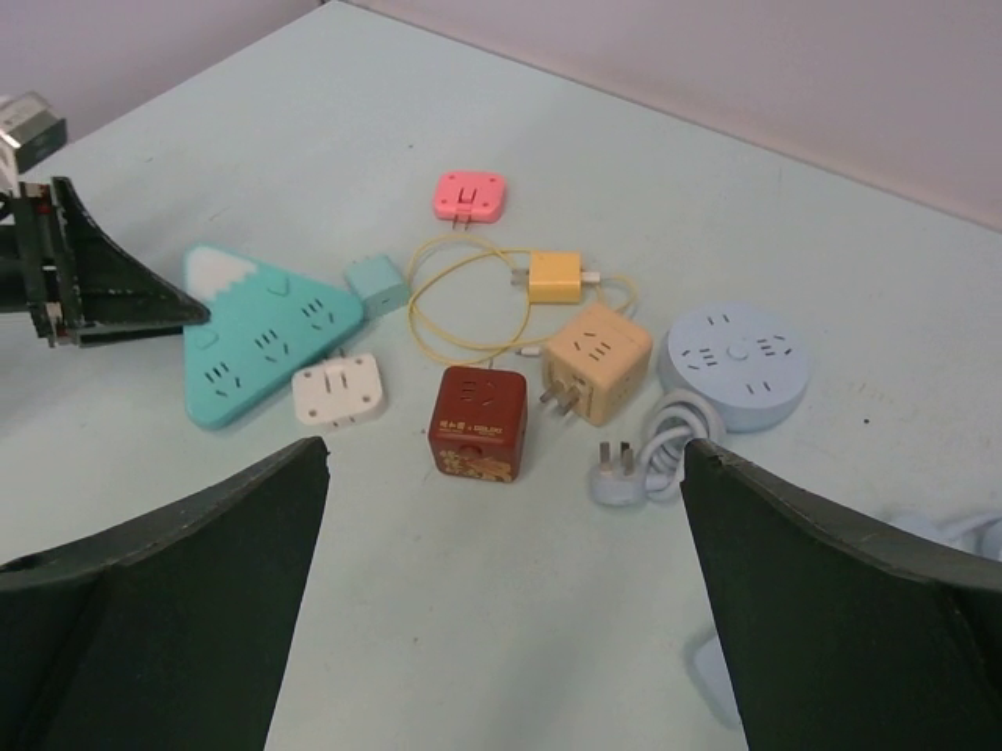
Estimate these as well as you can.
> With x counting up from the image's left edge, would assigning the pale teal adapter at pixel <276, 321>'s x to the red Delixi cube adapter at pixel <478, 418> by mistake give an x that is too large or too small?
too small
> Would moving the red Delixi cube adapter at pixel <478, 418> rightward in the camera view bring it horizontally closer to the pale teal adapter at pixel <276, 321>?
no
